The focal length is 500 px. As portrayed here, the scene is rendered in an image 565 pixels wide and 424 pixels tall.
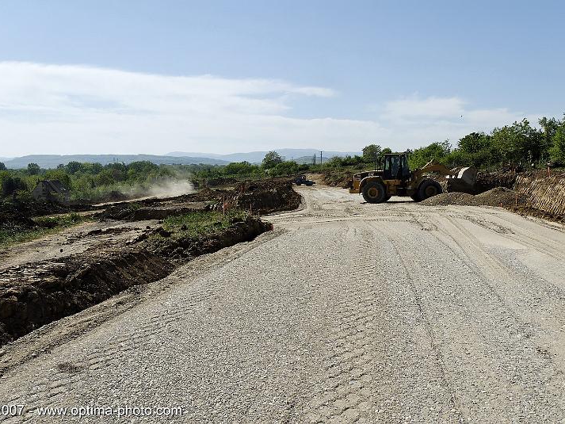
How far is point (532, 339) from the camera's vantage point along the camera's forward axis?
22.5ft

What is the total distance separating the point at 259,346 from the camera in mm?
6655

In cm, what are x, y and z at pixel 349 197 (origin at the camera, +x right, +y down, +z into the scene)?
(460, -97, 3402)

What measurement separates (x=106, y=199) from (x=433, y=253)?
38211mm

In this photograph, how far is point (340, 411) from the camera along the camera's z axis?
195 inches

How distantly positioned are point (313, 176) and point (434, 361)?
62524 millimetres

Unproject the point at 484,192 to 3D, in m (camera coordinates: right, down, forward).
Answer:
(11.80, -1.16, 29.07)

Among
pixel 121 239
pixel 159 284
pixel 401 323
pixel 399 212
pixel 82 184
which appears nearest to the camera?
pixel 401 323

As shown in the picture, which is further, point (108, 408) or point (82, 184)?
point (82, 184)

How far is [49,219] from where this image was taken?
83.6 ft

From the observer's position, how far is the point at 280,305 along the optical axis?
845cm

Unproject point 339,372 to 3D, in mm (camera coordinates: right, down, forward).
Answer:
(667, 1871, 5830)

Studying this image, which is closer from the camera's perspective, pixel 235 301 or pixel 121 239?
pixel 235 301

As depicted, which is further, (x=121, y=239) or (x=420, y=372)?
(x=121, y=239)

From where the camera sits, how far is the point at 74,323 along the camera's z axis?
7.57 meters

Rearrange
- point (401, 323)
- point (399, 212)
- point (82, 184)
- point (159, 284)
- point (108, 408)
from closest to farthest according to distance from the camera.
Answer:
point (108, 408) < point (401, 323) < point (159, 284) < point (399, 212) < point (82, 184)

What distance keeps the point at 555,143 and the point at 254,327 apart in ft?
133

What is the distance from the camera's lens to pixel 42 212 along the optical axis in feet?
97.6

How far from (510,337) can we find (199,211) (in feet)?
58.1

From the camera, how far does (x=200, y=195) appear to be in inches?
1463

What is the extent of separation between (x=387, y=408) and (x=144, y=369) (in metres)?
2.85

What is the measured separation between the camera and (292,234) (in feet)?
56.2

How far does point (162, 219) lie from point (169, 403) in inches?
736
